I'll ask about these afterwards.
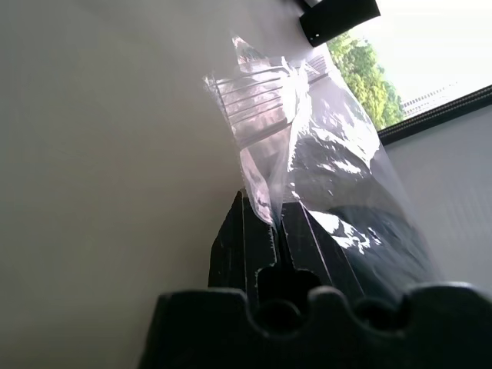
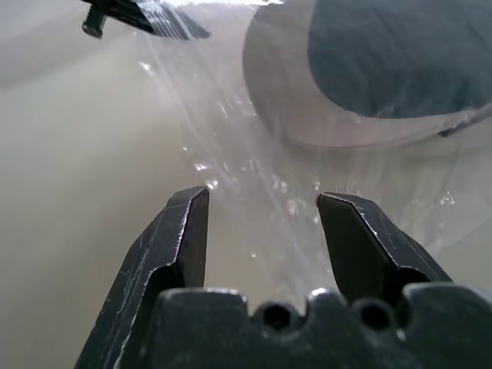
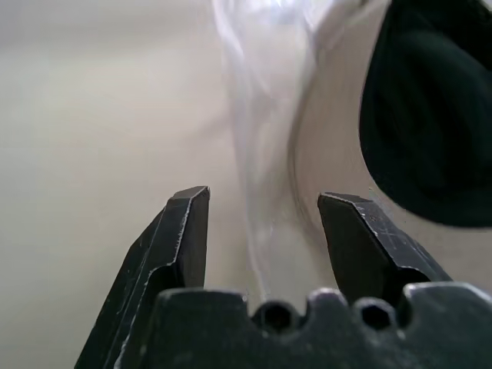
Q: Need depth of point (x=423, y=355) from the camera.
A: 4.8 cm
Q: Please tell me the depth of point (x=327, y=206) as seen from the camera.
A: 10.0 cm
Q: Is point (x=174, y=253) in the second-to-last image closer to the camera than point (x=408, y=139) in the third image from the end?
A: Yes
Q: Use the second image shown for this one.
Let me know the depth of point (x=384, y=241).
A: 6.6 cm
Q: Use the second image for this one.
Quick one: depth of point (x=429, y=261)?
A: 6.3 cm
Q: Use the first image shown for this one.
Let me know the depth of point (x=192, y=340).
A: 4.9 cm
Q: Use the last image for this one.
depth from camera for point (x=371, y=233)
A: 7.0 cm
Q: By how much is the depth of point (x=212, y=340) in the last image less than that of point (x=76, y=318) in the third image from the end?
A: 4.9 cm
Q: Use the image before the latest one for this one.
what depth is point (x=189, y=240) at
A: 7.1 cm
